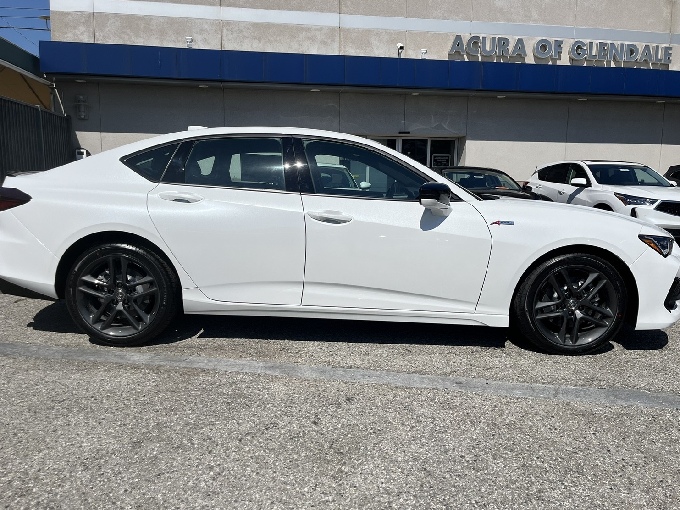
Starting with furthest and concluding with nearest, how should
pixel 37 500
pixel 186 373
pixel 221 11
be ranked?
pixel 221 11
pixel 186 373
pixel 37 500

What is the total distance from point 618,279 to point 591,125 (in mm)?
13822

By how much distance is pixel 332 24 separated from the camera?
14749 mm

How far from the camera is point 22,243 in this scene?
12.7 feet

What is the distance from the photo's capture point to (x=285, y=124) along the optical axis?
15.0 metres

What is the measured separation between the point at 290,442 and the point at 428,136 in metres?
14.2

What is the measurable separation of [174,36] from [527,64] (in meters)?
9.56

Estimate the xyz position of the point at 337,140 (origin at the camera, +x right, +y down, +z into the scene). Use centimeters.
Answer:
(-2, -86, 394)

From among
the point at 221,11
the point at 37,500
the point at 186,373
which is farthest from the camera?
the point at 221,11

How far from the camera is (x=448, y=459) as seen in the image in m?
2.46

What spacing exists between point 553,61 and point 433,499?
15784 millimetres

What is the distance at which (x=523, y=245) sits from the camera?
12.1ft

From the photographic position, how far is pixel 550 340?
150 inches

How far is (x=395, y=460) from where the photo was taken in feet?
8.01

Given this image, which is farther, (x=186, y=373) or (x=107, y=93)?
(x=107, y=93)

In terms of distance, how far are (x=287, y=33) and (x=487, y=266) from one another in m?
12.9

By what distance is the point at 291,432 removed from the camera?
2.67 m

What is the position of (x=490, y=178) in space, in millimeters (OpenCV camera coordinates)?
(2920, -1477, 10128)

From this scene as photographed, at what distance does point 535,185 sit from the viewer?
11.8 m

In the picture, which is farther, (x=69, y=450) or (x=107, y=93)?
(x=107, y=93)

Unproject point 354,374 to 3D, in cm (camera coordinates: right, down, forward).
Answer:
(10, 79, 344)

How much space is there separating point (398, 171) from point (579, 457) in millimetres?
2196
